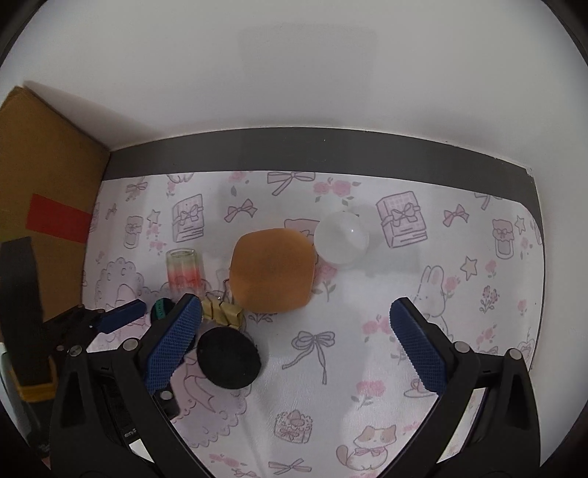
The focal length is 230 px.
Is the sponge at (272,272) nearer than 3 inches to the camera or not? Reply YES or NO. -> NO.
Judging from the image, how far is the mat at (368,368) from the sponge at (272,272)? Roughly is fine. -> Best guess: 4 inches.
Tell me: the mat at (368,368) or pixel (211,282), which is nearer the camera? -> The mat at (368,368) is closest.
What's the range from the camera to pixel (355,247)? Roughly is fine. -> Roughly 6 inches.
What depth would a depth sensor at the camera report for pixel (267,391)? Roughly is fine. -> That's 6 inches.
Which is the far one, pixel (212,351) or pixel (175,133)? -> Pixel (175,133) lies farther out.
